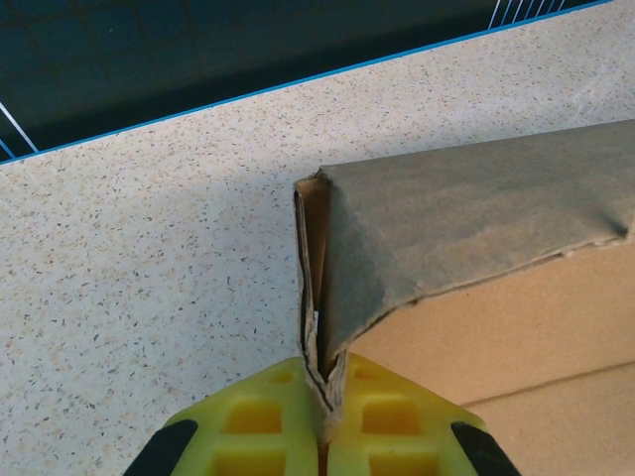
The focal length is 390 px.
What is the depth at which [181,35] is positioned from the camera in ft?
1.040

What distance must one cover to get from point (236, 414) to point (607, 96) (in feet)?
1.507

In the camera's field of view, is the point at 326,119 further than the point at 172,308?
Yes

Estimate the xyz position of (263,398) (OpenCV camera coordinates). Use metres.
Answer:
(-0.010, 0.029, 0.070)

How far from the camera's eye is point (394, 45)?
0.421m

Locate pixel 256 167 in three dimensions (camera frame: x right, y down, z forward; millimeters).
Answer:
(-50, -57, 315)

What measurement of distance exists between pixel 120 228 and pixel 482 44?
1.344 feet

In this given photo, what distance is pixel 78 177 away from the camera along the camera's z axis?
306 millimetres

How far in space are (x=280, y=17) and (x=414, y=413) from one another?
0.360 m

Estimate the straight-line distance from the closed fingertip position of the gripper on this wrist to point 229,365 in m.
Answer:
0.150

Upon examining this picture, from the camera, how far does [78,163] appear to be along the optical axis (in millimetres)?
314

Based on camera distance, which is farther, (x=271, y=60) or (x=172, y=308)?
(x=271, y=60)

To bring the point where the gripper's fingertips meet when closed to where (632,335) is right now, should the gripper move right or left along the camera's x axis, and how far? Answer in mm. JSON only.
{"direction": "right", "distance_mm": 158}

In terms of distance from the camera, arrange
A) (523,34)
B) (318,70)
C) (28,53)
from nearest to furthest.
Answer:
(28,53)
(318,70)
(523,34)

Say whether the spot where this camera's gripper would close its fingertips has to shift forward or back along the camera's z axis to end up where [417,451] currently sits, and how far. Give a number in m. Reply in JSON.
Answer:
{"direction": "back", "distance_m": 0.037}

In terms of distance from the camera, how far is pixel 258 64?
369 mm

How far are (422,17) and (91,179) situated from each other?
362 millimetres

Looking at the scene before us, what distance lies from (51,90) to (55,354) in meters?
0.211

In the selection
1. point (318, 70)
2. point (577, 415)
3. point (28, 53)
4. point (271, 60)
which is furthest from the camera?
point (318, 70)

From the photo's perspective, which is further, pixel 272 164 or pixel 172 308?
pixel 272 164

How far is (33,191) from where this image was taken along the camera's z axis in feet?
0.975

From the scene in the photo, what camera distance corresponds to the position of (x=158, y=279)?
0.258m

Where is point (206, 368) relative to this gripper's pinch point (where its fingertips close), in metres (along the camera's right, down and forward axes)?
(-0.066, 0.043, 0.133)

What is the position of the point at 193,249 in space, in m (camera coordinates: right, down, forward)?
(-0.087, 0.008, 0.271)

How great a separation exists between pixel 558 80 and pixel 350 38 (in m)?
0.214

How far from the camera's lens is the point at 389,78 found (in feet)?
1.258

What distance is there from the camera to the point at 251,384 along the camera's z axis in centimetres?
7.6
